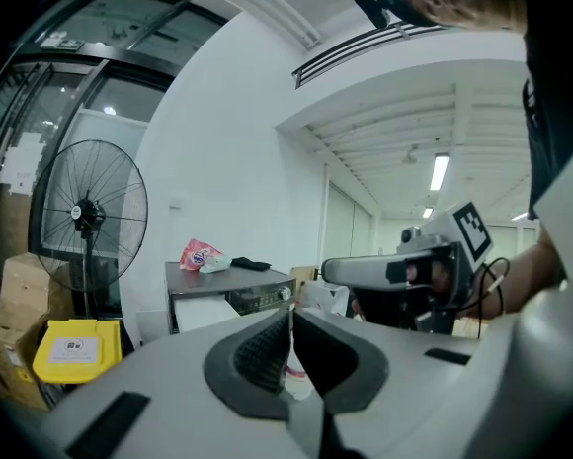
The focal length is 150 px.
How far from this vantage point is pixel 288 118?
1.487m

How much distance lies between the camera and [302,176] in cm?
202.6

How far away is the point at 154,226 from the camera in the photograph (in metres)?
0.880

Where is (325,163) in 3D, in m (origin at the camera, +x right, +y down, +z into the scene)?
(0.673, -1.145, 2.420)

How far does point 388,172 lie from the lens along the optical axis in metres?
2.522

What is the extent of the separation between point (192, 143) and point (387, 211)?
536.0cm

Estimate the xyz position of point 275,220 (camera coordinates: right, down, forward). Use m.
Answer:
(-0.130, -0.108, 1.693)

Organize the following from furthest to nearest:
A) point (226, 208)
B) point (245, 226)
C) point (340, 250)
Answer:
point (340, 250) → point (245, 226) → point (226, 208)

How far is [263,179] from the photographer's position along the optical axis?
1555 mm

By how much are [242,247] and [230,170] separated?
740mm

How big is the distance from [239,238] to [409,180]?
11.318 feet

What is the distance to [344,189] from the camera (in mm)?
3090

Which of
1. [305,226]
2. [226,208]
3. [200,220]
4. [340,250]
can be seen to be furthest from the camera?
[340,250]

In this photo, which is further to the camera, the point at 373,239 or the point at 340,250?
the point at 373,239

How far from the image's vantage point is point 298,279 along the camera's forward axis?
6.425ft

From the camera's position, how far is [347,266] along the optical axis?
0.395 feet

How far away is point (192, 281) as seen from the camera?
0.518 meters

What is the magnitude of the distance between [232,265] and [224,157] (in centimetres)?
97.0

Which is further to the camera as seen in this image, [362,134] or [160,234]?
[362,134]

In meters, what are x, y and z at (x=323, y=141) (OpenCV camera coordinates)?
(0.591, -1.413, 2.166)

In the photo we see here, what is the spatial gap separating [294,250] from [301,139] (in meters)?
1.566

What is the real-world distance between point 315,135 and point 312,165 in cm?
48.7

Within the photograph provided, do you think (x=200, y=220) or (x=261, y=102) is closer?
(x=200, y=220)
